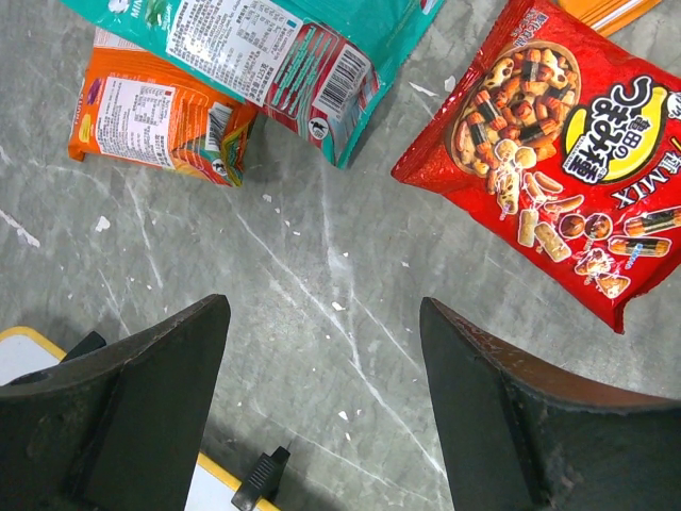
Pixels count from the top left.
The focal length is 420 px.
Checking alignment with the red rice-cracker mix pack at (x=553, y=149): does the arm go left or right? right
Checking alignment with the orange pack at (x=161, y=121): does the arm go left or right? left
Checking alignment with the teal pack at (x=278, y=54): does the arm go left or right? left
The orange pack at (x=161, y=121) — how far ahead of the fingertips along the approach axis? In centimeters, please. 13.1 cm
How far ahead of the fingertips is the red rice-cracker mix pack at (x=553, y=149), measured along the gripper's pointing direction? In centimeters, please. 8.1 cm
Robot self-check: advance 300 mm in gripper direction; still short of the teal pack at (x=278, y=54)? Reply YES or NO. NO
